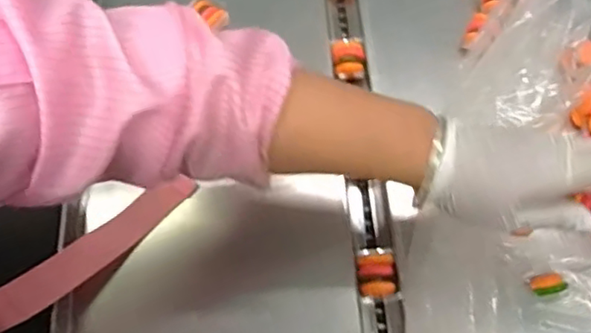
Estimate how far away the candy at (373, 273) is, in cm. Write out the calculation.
Endpoints: (376, 248), (376, 299)
True span ~ 4.3 cm
Span in the image = 299 - 248 = 51 px
Focal length ~ 590 px
Depth = focal length * true span / span in the image = 590 * 4.3 / 51 = 49.7 cm
